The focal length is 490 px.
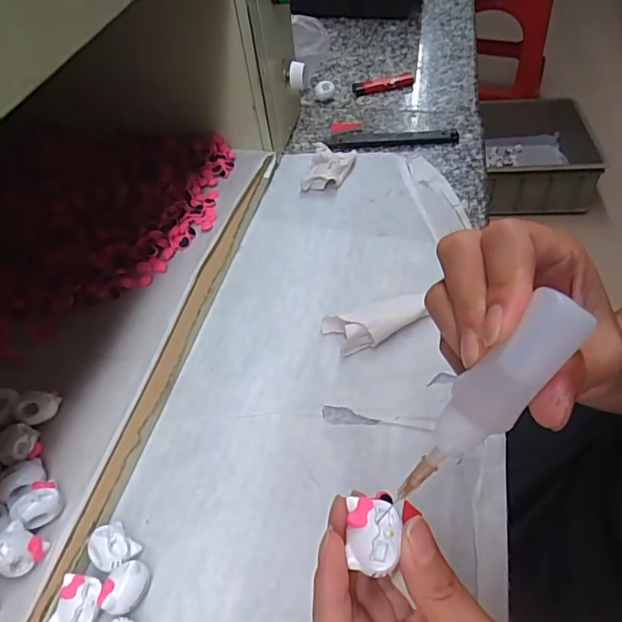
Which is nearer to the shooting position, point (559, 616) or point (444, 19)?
point (559, 616)

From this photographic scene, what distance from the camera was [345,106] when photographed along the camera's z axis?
61.0 cm

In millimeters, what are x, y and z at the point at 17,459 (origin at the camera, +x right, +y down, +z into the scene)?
(-177, 89, 307)

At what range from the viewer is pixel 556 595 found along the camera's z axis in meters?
0.295

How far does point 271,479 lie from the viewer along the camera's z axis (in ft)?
1.018

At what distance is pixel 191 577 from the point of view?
28.3 centimetres

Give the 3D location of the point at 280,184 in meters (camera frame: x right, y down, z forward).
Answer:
(-0.031, -0.132, 0.507)

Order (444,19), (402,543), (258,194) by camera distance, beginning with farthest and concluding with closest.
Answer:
(444,19) → (258,194) → (402,543)

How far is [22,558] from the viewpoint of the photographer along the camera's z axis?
269 mm

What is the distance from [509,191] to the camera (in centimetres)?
169.4

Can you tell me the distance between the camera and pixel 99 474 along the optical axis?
0.308 metres

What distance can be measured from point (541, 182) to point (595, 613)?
170.4cm

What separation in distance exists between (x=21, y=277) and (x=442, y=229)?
1.190ft

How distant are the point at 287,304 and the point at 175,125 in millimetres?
249

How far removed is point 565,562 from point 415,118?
0.483 meters

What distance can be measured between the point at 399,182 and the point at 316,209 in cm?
9.3

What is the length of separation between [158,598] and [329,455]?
0.400 feet

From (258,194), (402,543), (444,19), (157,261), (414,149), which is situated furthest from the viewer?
(444,19)

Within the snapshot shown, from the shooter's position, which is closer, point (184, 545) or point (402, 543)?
point (402, 543)

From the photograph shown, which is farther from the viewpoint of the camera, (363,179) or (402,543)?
(363,179)

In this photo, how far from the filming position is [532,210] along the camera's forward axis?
1786 millimetres

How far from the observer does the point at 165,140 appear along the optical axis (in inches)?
20.01

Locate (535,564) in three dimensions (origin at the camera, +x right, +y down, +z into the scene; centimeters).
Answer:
(13.9, 15.6, 30.4)
